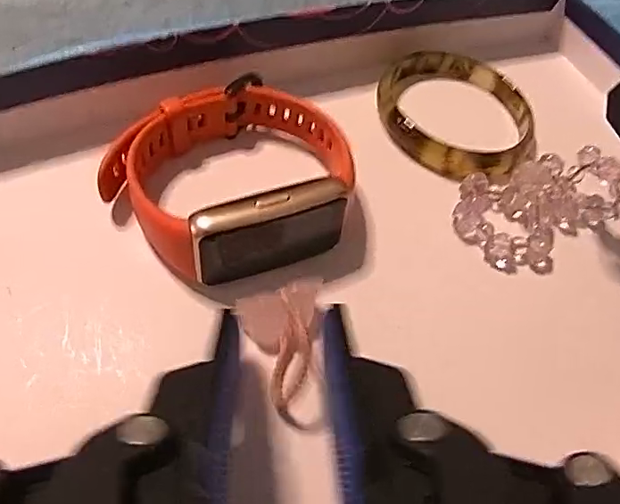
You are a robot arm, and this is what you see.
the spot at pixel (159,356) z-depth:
13.5 centimetres
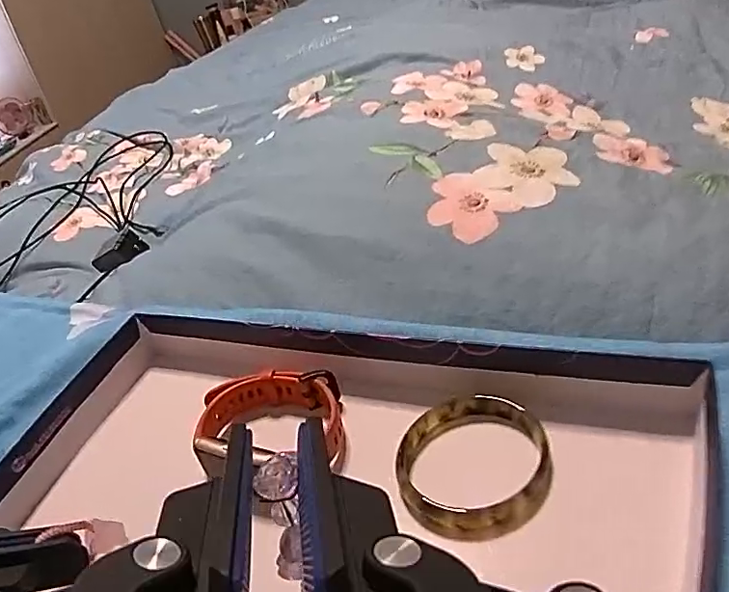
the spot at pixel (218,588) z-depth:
7.2 centimetres
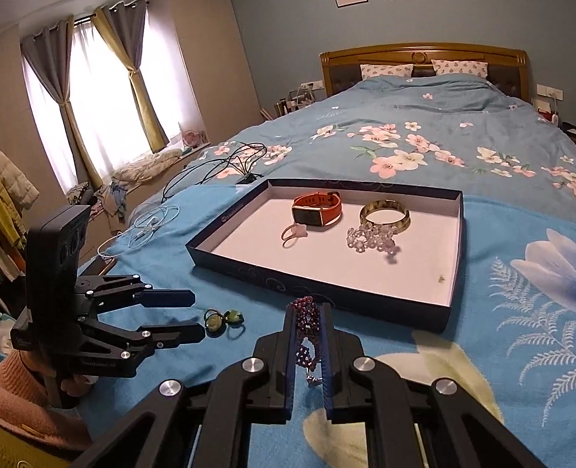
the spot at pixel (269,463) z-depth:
12.5 centimetres
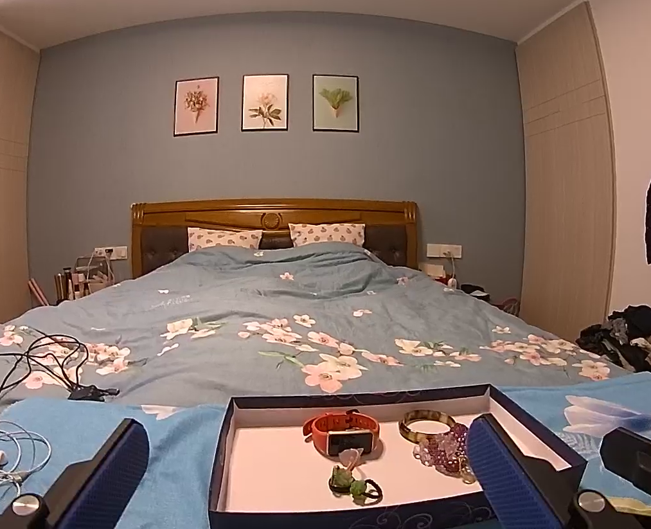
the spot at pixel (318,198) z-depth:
246.2 centimetres
